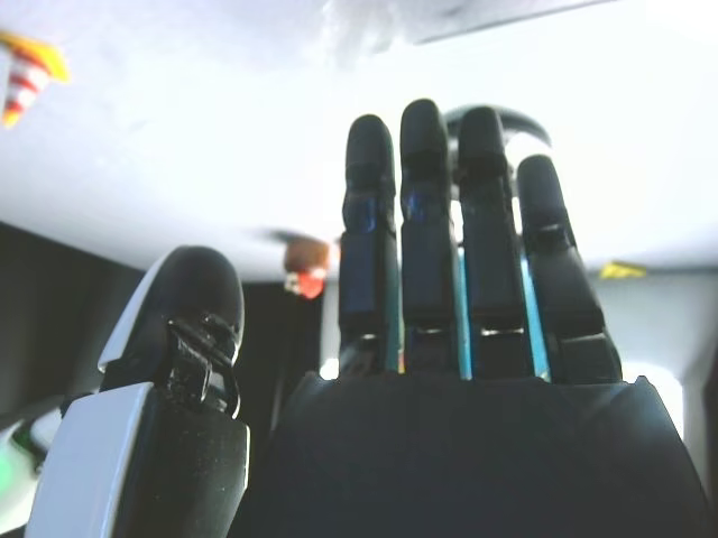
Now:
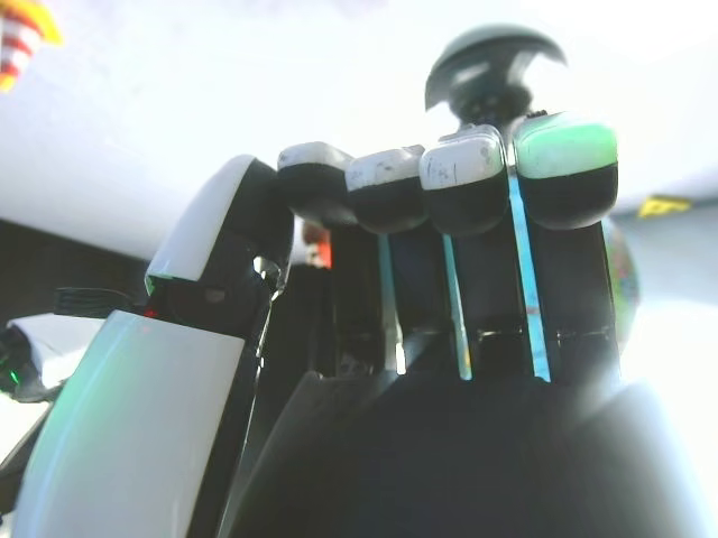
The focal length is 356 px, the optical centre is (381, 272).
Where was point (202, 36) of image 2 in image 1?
[207, 91]
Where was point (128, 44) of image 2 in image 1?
[134, 88]
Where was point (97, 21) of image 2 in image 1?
[105, 66]
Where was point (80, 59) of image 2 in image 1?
[83, 94]
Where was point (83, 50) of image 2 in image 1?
[88, 88]
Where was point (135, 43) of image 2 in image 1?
[140, 88]
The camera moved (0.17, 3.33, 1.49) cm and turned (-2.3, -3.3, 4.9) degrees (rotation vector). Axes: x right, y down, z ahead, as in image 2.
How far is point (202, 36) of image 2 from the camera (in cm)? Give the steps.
Same point in image 1: (207, 91)
Lens distortion: too large to triangulate
Depth: about 24.0 cm
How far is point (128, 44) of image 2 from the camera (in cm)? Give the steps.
Same point in image 1: (134, 88)
Lens distortion: too large to triangulate
Depth: about 24.6 cm
